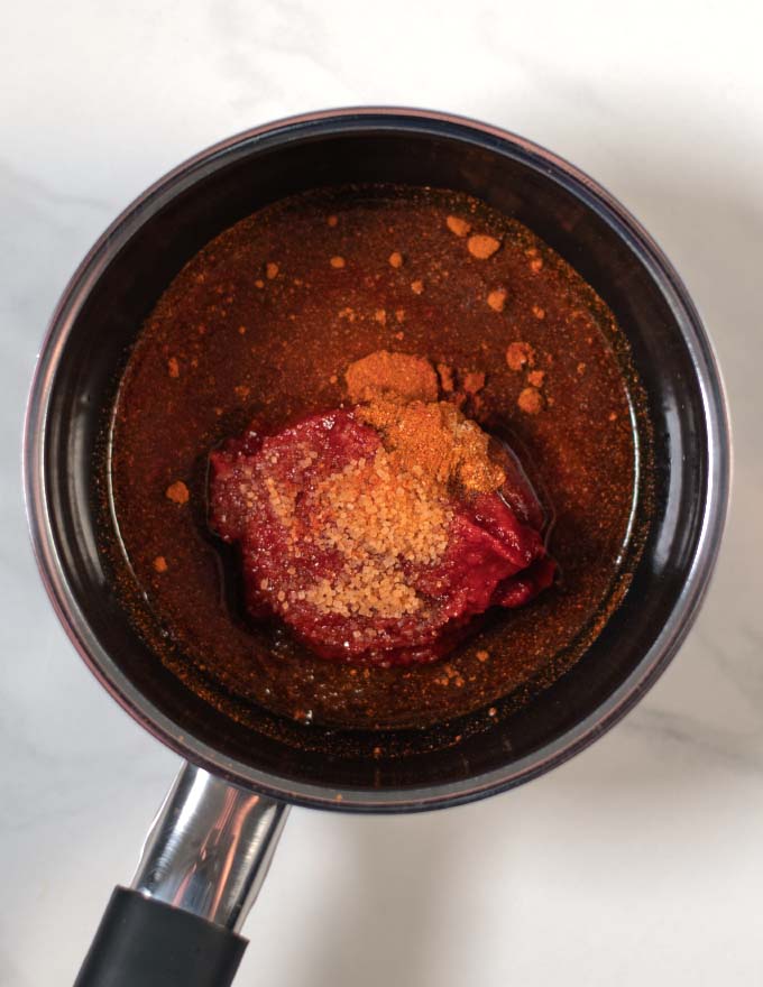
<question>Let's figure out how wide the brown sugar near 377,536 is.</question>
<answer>Roughly 1.7 in.</answer>
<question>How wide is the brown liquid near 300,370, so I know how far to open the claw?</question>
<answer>Roughly 5.5 in.</answer>
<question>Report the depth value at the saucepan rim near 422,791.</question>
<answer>Roughly 11.9 in.</answer>
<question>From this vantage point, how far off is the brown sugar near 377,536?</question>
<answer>Roughly 13.1 in.</answer>
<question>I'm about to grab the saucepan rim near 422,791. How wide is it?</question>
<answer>Roughly 6.2 in.</answer>
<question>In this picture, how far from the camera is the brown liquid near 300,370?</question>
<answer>Roughly 13.9 in.</answer>
